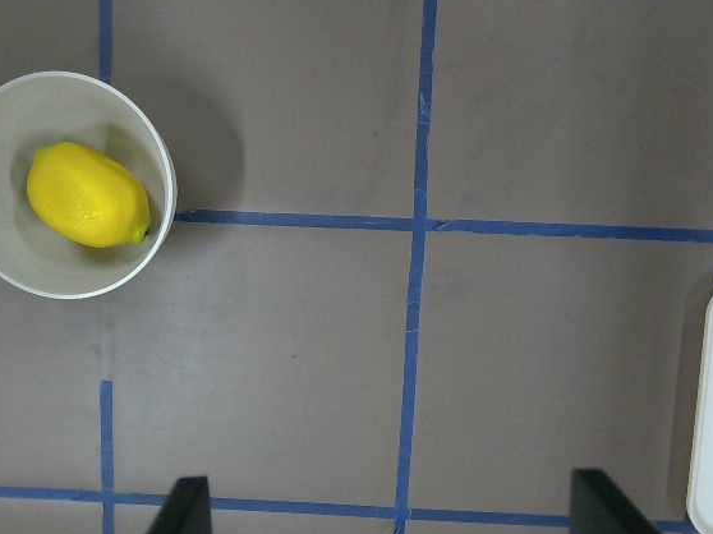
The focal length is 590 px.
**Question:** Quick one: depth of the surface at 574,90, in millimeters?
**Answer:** 450 millimeters

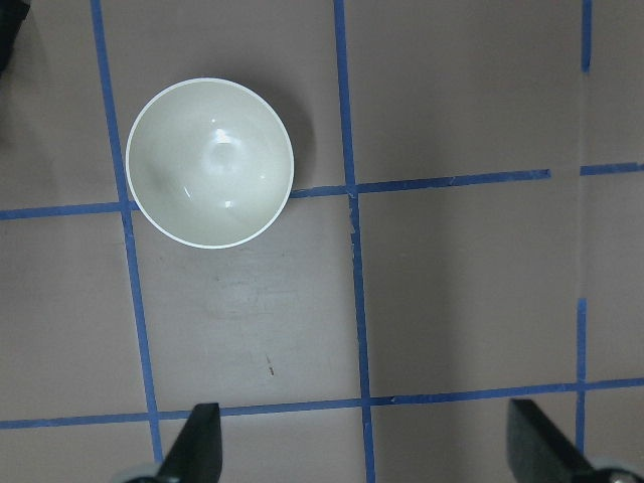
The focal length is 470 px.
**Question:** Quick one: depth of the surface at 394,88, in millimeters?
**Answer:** 472 millimeters

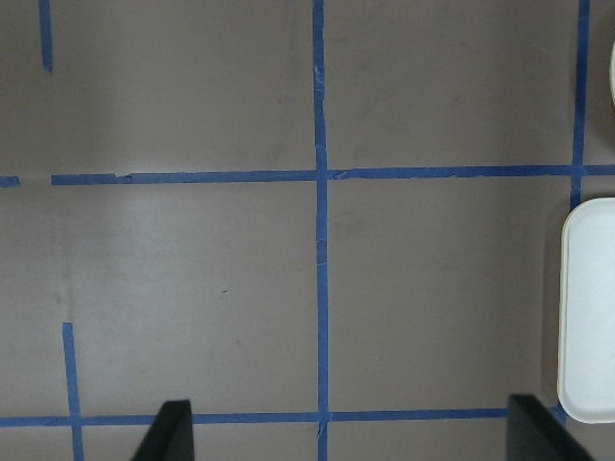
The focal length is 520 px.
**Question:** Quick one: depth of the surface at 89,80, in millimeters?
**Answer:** 468 millimeters

